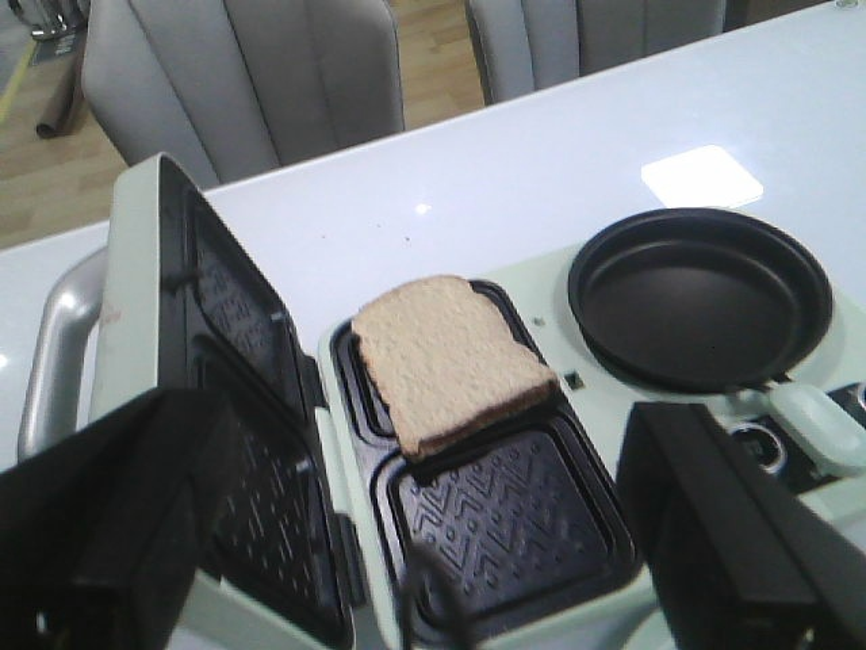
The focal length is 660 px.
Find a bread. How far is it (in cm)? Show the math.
Position in the image: (449, 369)
Edge pixels: (377, 389), (506, 325)
Span in the image = sqrt((506 - 377)^2 + (389 - 325)^2) = 144 px
Actual span ≈ 9.6 cm
Distance from the camera = focal length * actual span / span in the image = 660 * 9.6 / 144 = 44.0 cm
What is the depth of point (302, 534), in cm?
31.7
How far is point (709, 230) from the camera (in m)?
0.496
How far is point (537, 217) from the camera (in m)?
0.640
